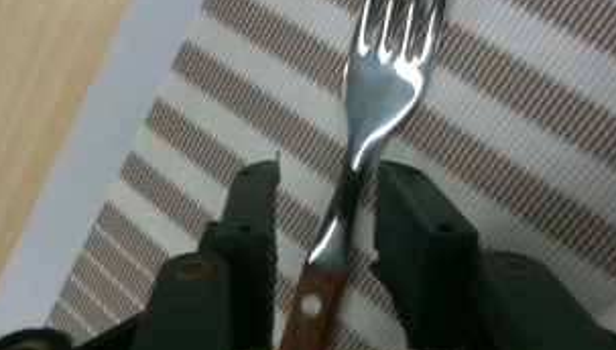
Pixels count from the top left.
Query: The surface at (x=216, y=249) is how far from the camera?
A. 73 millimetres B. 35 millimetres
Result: A
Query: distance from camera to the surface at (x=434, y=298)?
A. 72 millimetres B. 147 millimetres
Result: A
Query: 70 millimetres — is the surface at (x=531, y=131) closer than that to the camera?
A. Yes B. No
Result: B
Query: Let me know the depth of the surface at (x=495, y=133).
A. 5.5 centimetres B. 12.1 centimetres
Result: B
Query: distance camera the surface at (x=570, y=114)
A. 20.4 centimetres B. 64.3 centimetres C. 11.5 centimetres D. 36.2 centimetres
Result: C
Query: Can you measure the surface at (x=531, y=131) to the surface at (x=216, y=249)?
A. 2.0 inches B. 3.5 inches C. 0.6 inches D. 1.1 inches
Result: B
